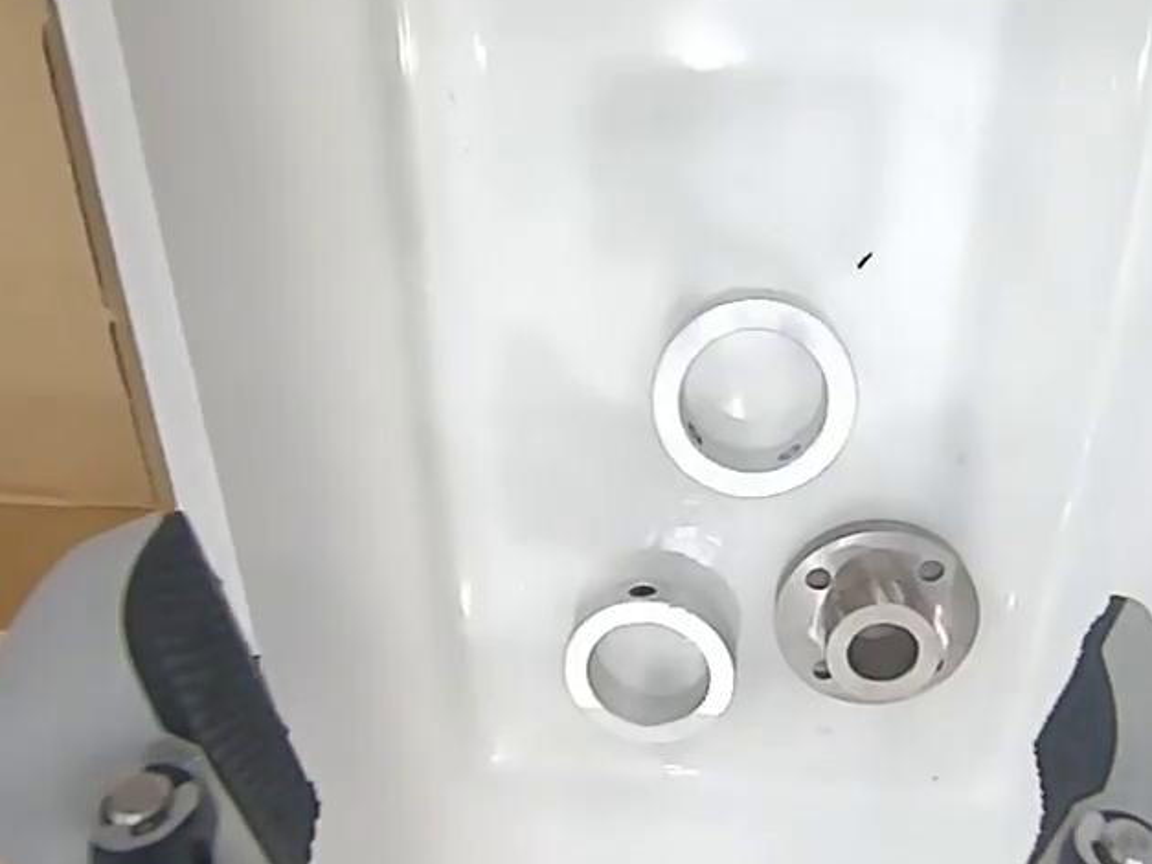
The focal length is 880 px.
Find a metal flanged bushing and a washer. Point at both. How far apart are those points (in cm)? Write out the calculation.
Metal flanged bushing: pixel (873, 609), depth: about 22.5 cm
Washer: pixel (792, 454), depth: about 22.3 cm
Gap across the image: about 4.5 cm
Depth gap = 22.5 - 22.3 = 0.2 cm
Straight-line distance = sqrt(gap across the image^2 + depth gap^2) = sqrt(4.5^2 + 0.2^2) = 4.5 cm
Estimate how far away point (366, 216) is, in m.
0.218
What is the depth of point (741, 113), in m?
0.198
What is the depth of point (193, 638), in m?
0.097
